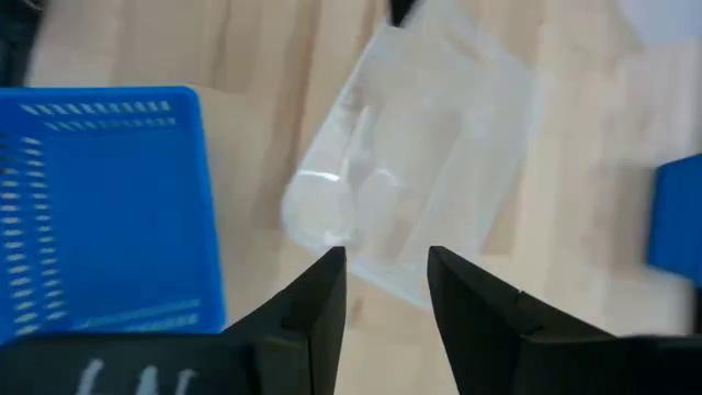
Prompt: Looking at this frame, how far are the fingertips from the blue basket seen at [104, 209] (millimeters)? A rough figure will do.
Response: 231

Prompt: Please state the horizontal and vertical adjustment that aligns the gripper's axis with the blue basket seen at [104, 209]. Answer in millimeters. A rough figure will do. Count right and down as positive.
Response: (-185, 38)

